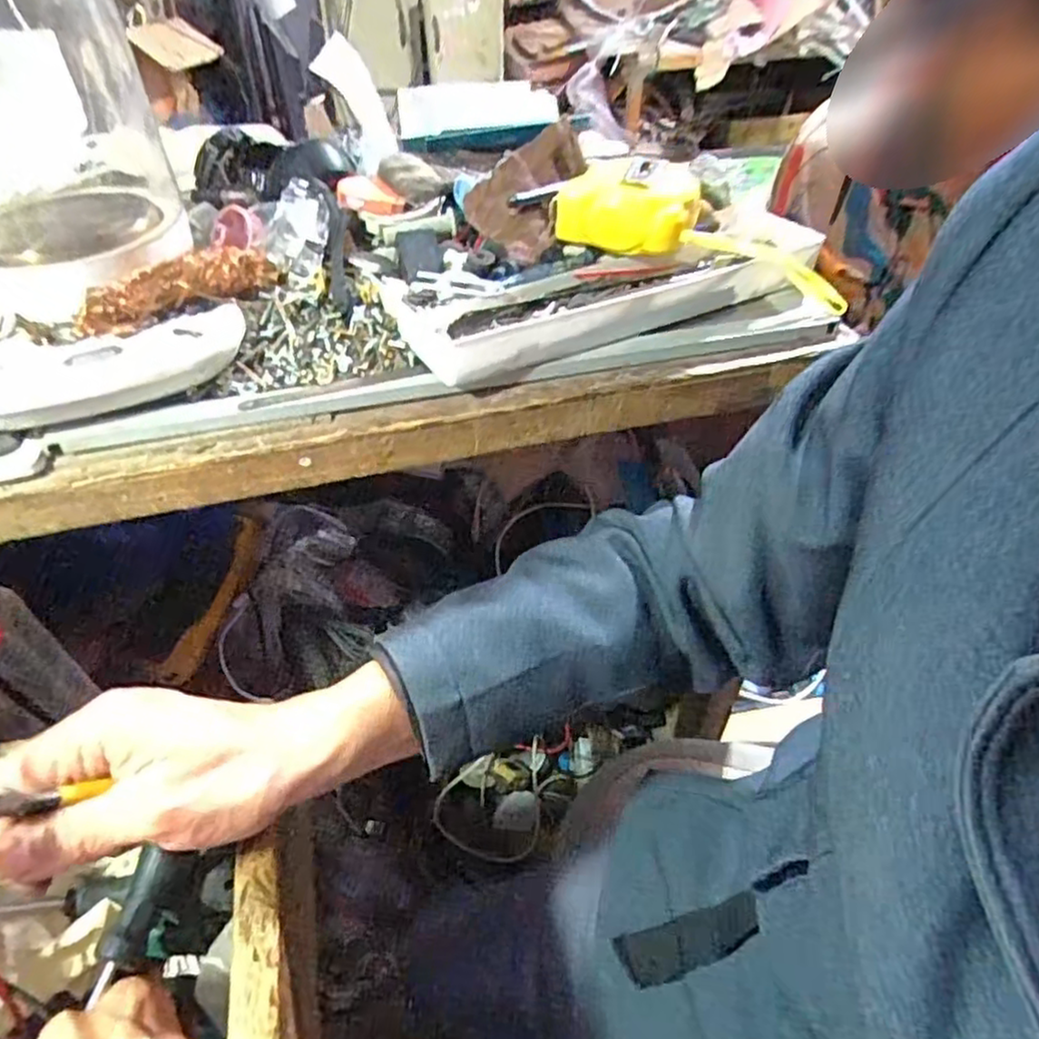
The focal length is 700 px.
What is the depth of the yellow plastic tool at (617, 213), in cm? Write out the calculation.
Edges: (552, 202), (700, 211)
Real span parallel to the image plane ≈ 9.3 cm
Span in the image = √((700 - 552)² + (211 - 202)²) = 148 px
Distance = focal length × real span / span in the image = 700 × 9.3 / 148 = 44.0 cm
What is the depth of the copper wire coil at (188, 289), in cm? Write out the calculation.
Edges: (74, 326), (275, 266)
Real span parallel to the image plane ≈ 12.4 cm
Span in the image = √((275 - 74)² + (326 - 266)²) = 210 px
Distance = focal length × real span / span in the image = 700 × 12.4 / 210 = 41.3 cm
